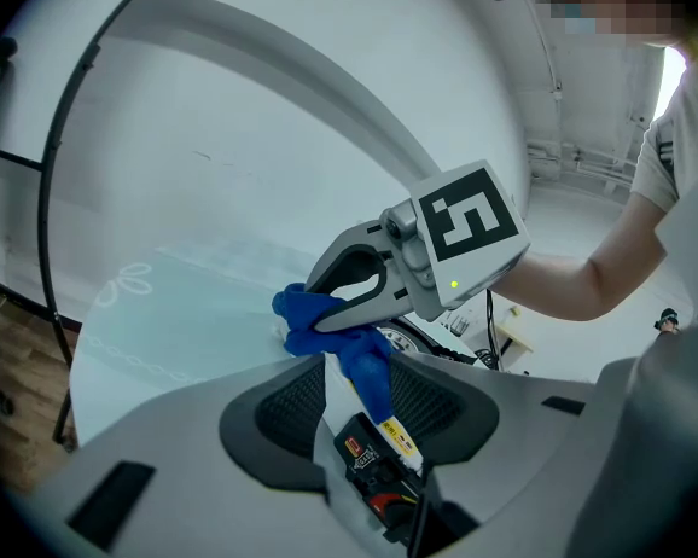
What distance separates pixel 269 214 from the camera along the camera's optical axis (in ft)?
2.302

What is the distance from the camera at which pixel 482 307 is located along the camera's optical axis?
224.8 cm

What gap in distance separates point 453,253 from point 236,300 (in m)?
0.349

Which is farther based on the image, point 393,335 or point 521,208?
point 521,208

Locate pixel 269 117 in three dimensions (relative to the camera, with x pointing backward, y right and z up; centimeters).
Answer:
(-51.5, -30.8, 60.8)

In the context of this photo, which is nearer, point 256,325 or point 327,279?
point 327,279

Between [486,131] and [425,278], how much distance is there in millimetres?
1649

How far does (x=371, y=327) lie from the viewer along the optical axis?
172 mm

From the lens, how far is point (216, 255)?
0.418 meters

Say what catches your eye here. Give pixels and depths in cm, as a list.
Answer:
- cloth [361, 364]: 14.8 cm

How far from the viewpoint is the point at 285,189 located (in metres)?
0.683

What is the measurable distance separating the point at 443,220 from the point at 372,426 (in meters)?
0.161

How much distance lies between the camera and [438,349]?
259 millimetres

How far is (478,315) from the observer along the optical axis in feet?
7.295

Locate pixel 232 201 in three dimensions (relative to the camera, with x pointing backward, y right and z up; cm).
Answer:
(-60.7, -45.8, 29.7)

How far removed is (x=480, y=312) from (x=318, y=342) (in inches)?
110.90

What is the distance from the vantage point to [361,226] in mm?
174
